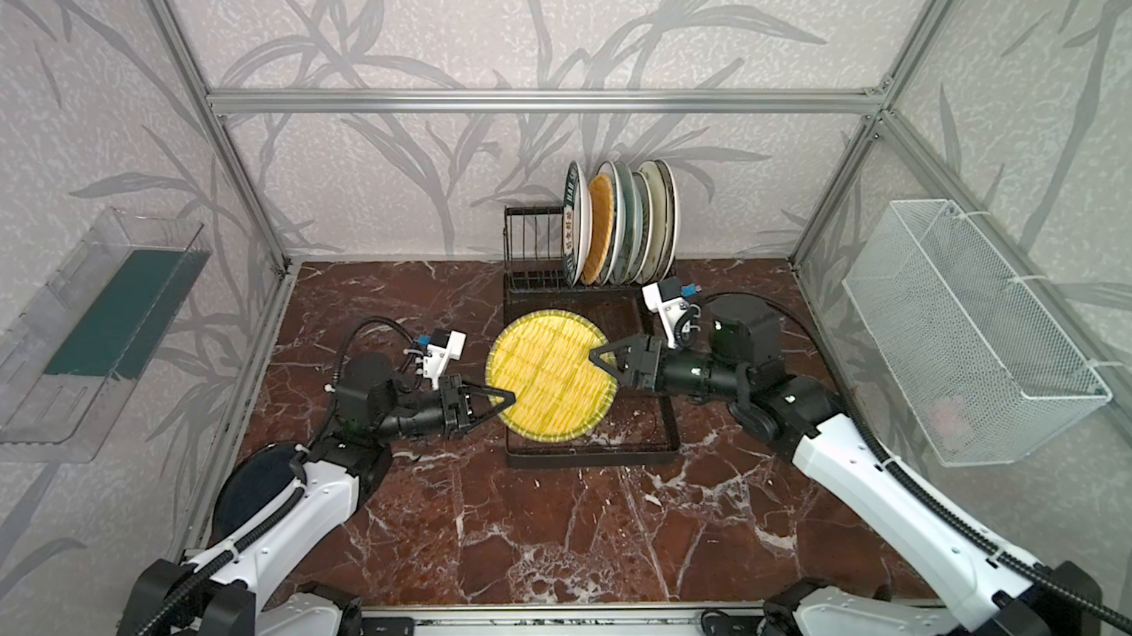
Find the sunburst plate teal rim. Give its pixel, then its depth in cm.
(666, 174), 81.2 cm
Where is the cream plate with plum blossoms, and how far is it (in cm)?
(665, 203), 79.2 cm
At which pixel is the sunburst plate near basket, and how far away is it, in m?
(651, 167), 0.848 m
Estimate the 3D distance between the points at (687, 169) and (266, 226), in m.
0.904
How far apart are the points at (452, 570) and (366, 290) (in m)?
0.618
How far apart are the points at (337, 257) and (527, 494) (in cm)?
71.7
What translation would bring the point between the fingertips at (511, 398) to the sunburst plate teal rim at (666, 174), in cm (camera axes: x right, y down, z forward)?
23.1, -32.3, 6.9
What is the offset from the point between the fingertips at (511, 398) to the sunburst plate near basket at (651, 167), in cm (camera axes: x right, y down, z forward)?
21.7, -34.3, 10.5
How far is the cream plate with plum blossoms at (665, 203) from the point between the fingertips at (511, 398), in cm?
35.9
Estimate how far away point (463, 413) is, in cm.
70.0
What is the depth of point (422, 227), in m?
1.224
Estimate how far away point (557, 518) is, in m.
0.881
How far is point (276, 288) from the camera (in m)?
1.264
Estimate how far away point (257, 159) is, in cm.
108.3
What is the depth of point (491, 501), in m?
0.899
